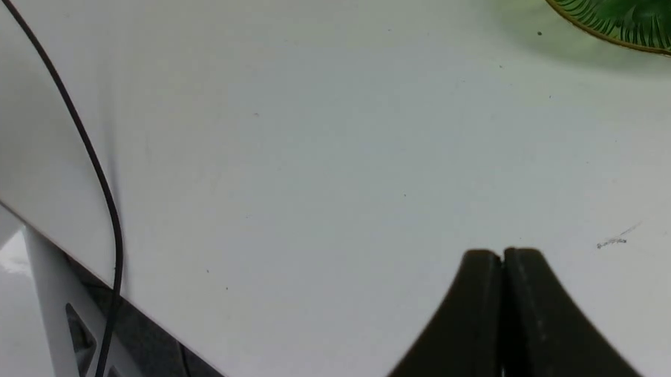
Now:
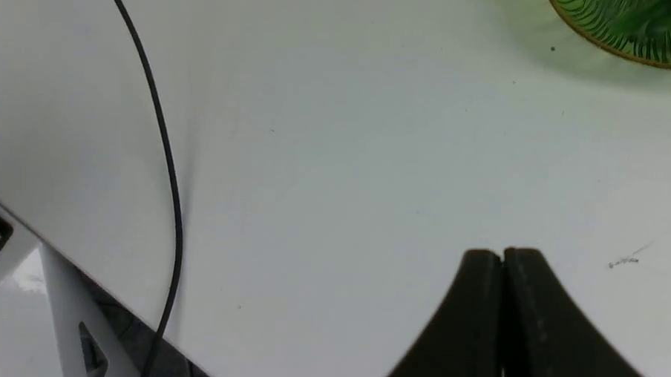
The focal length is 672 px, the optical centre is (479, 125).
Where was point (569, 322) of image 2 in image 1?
on the gripper
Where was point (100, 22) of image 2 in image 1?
out of view
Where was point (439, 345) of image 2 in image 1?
on the gripper
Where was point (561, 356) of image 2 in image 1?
on the gripper
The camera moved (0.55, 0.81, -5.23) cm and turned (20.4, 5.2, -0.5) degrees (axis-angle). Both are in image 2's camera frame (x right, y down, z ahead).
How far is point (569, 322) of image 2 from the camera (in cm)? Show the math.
In image 1: it moves with the camera, so can't triangulate
Depth by eye ~ 9.0 cm
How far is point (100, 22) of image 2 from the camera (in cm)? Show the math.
In image 1: out of view, so can't triangulate
Depth by eye ~ 48.2 cm
